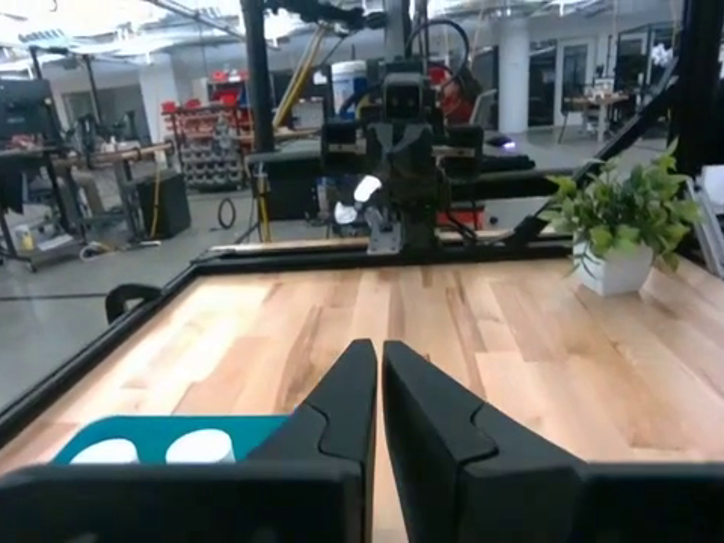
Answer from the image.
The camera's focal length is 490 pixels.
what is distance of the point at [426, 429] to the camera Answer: I'd estimate 71 mm.
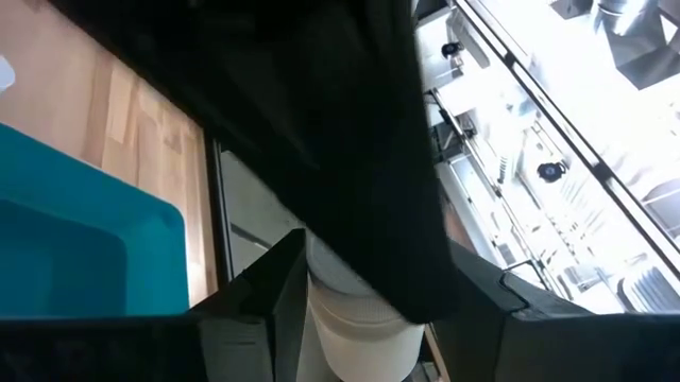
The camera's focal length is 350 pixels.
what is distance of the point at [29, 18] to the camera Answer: I'd estimate 375 mm.
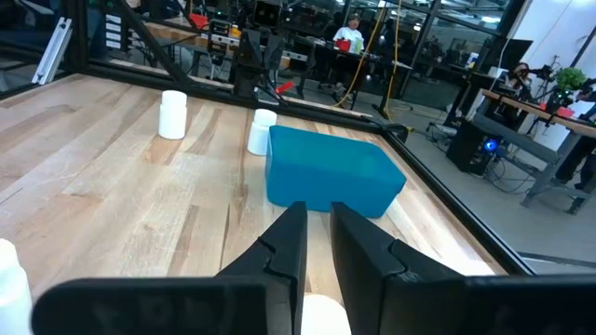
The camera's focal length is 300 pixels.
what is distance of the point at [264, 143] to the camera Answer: I'd estimate 507 mm.
